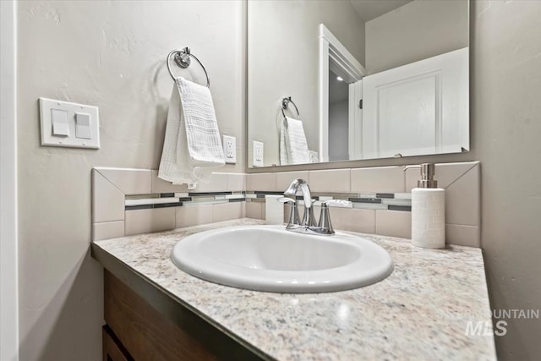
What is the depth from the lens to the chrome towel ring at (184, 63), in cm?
89.2
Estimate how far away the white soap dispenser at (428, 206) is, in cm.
57.9
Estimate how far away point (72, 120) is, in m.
0.649
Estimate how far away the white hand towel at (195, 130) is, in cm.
81.1
